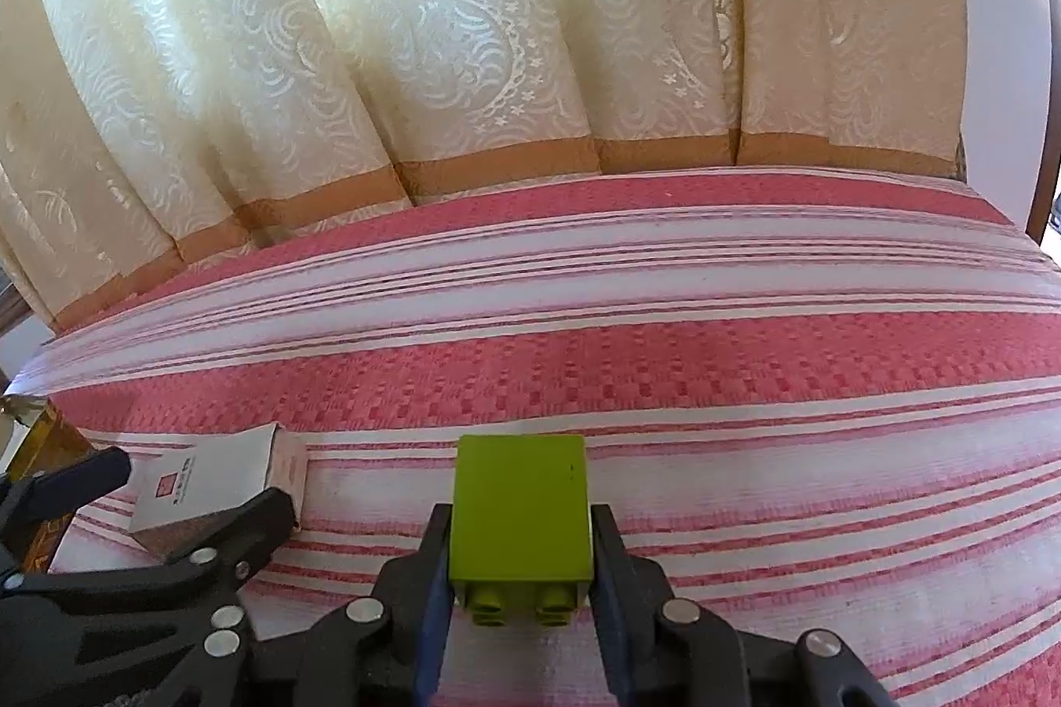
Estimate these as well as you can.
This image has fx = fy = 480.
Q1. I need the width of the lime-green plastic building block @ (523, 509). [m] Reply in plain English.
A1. 0.031 metres, roughly.

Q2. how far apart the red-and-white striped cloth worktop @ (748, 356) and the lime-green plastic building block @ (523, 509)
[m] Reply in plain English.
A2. Straight line: 0.127 metres.

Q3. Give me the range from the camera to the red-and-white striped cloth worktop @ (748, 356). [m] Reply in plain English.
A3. Estimated at 0.181 metres.

